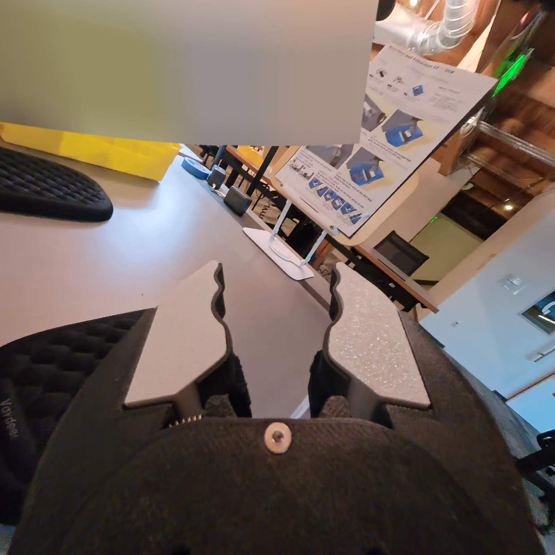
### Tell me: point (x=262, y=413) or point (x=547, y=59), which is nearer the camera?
point (x=262, y=413)

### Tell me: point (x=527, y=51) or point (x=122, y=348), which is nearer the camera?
point (x=122, y=348)

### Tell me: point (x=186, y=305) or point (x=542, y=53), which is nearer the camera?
point (x=186, y=305)

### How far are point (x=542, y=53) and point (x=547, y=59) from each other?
about 0.09 m

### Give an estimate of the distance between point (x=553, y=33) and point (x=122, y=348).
about 4.56 m

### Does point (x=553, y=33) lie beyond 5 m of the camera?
no

